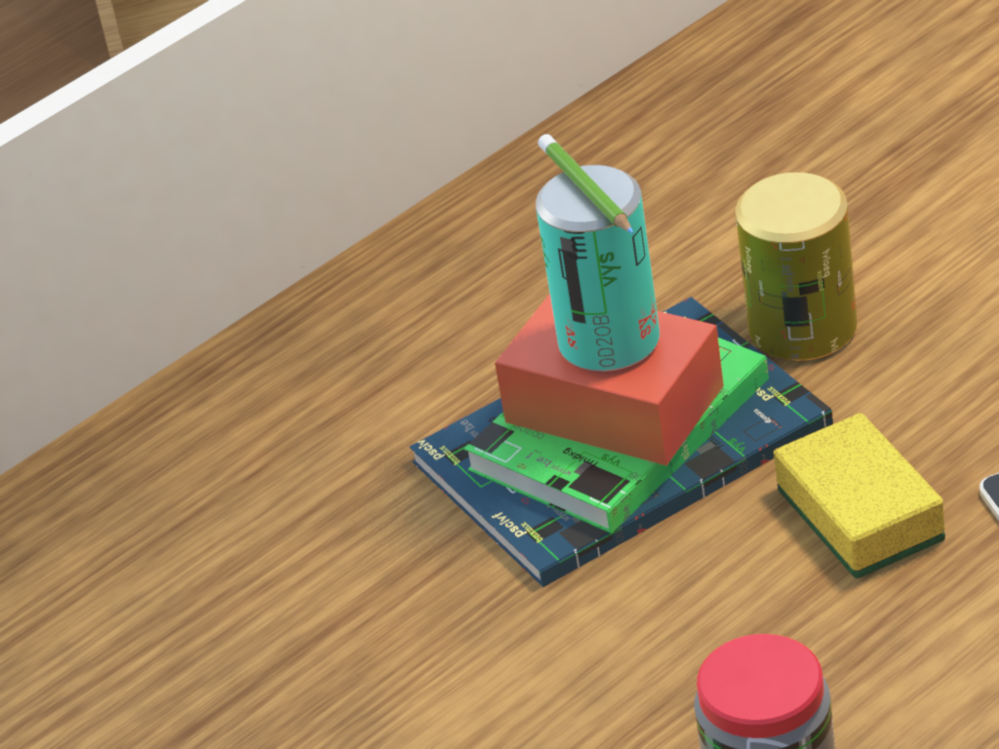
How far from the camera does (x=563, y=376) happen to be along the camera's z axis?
81.75 inches

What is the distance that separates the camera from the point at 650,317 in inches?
81.18

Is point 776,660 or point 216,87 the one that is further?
point 216,87

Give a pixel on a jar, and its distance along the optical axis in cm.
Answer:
[763,696], 182.6 cm

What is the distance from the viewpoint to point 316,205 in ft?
7.595

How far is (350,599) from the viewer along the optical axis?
2.073 meters

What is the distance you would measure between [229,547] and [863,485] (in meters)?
0.418

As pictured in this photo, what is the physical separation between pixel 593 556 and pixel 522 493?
7.0cm

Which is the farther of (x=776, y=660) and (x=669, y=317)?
(x=669, y=317)

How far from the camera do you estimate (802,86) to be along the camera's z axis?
2.432 metres

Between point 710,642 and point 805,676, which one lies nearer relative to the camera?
point 805,676

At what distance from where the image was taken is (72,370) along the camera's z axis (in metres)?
2.219

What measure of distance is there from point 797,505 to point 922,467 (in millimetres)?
89

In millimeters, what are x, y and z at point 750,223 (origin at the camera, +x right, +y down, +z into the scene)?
(165, -99, 2134)

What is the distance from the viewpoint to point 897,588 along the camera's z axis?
2.013m

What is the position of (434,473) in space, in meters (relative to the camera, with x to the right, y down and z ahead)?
(-0.043, 0.065, 2.143)

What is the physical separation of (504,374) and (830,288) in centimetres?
23.0

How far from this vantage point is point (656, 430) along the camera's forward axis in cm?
206.1
